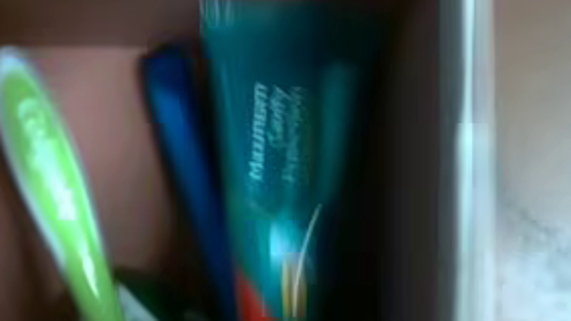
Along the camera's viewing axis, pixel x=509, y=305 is 0.18 meters out.
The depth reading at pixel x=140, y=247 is 0.18 meters.
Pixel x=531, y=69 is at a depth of 0.18 meters.
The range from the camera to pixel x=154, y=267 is 0.18 meters.
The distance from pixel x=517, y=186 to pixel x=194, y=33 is 0.09 meters.
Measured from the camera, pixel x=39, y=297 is 0.18 meters away.
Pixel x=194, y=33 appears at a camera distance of 0.16 meters.
